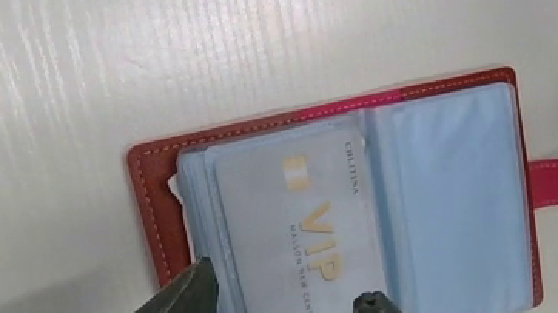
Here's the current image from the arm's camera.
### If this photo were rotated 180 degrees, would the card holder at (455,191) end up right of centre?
No.

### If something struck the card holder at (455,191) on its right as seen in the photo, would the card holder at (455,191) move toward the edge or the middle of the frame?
The middle.

